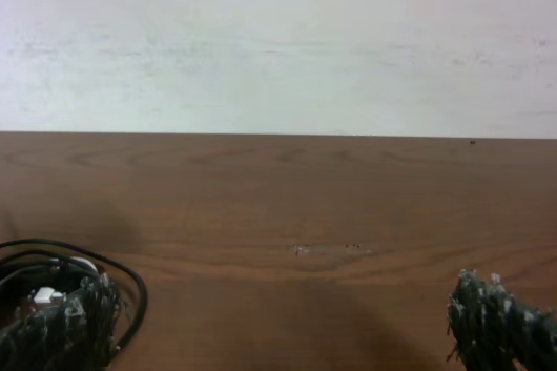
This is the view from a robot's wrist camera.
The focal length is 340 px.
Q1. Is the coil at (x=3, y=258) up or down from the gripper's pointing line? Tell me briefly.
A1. Move the gripper down.

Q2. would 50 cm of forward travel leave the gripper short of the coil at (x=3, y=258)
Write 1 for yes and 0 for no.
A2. 0

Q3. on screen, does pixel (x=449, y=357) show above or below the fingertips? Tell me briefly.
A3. In the picture, pixel (x=449, y=357) is below the fingertips.

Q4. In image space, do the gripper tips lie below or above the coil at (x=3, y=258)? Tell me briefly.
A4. In the photo, the gripper tips are below the coil at (x=3, y=258).

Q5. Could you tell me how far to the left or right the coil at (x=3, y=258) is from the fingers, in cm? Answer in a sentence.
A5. The lateral shift required before the jaws line up with the coil at (x=3, y=258) is 27.7 cm to the left.

